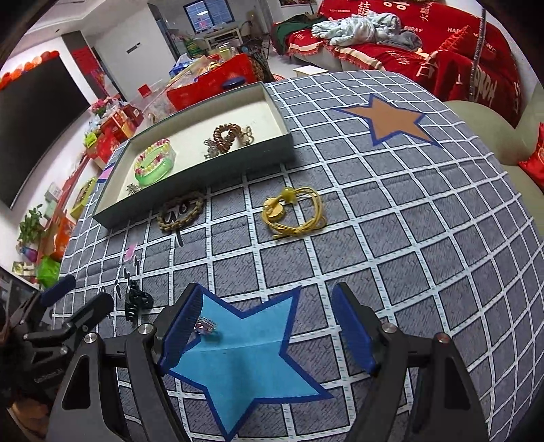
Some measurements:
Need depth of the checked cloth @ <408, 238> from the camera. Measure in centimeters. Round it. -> About 15 centimeters
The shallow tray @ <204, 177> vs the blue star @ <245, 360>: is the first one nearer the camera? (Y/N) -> N
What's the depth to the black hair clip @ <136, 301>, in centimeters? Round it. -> About 16 centimeters
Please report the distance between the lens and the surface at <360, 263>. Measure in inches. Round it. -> About 6 inches
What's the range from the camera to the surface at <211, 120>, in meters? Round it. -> About 0.33 meters
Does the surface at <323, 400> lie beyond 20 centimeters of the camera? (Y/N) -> N
